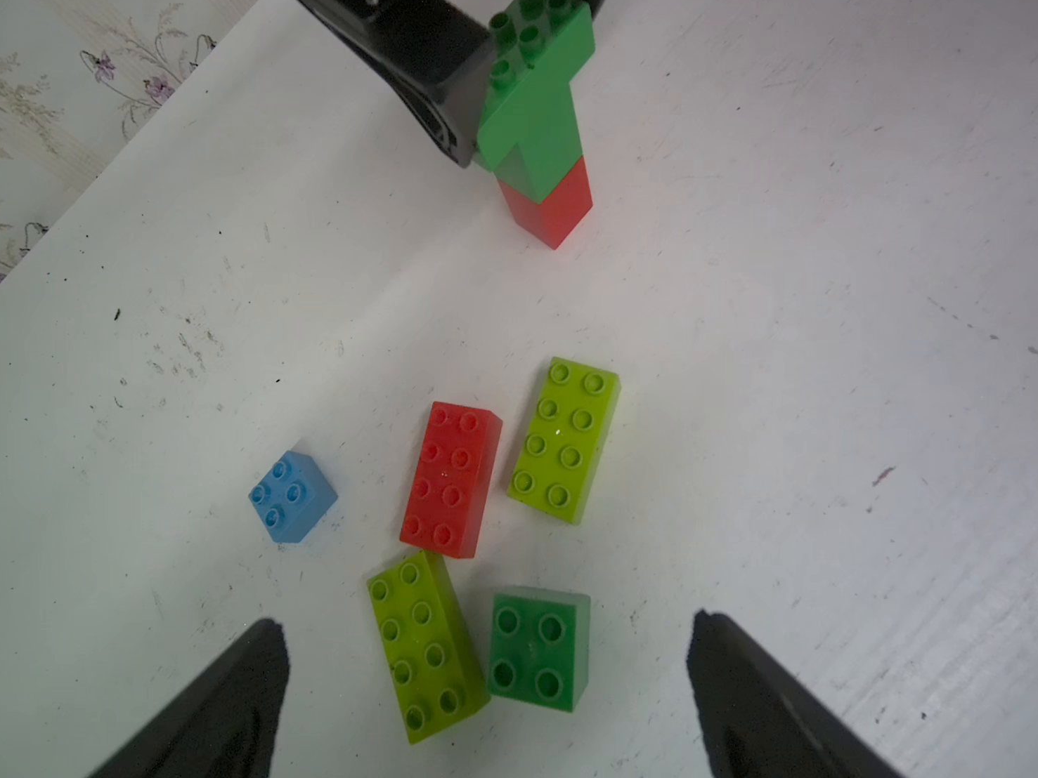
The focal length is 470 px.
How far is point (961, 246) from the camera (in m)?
0.198
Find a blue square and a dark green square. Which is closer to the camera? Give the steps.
Blue square: at (292, 496), depth ≈ 24.3 cm
Dark green square: at (538, 647), depth ≈ 16.9 cm
Compare the depths: 16.9 < 24.3
Closer: dark green square
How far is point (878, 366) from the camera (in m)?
0.195
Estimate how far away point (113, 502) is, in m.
0.310
